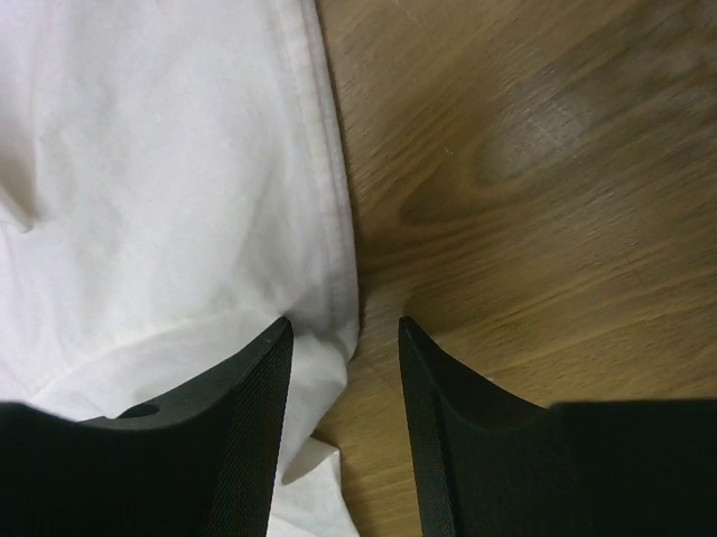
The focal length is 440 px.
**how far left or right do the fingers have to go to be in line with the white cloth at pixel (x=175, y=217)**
Left: 5.7 cm

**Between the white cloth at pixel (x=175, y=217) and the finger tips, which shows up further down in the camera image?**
The finger tips

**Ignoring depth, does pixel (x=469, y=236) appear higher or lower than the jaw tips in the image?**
Higher

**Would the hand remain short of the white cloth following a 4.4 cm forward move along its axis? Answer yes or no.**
No

